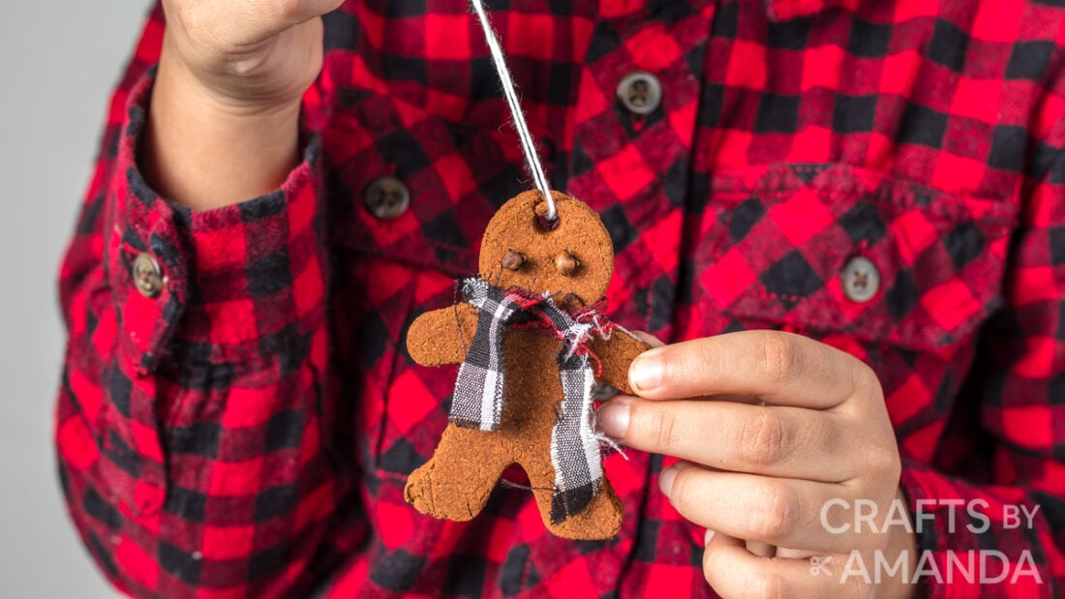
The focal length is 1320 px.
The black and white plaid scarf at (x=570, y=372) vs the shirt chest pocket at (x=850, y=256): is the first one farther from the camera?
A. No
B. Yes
A

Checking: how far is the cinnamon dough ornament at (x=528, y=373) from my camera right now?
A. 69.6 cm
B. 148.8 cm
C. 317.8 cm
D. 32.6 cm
D

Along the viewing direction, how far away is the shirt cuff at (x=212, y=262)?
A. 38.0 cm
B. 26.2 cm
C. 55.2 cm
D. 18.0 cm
A

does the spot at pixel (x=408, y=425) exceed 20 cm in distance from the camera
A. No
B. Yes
B

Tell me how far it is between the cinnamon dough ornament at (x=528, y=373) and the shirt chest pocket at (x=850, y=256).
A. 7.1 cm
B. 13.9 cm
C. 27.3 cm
B

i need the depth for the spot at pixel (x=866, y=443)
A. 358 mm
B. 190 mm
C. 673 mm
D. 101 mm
A

